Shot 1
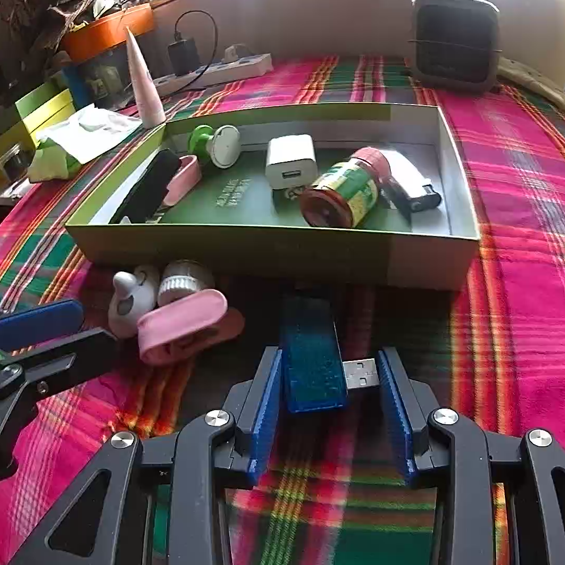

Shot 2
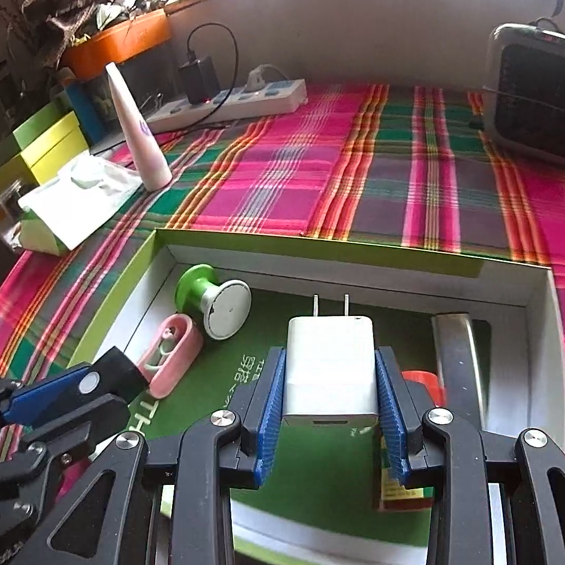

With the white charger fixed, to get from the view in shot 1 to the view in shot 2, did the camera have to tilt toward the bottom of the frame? no
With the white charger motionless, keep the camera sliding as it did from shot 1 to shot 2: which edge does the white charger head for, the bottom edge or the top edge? the bottom edge
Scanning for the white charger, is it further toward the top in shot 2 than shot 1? no
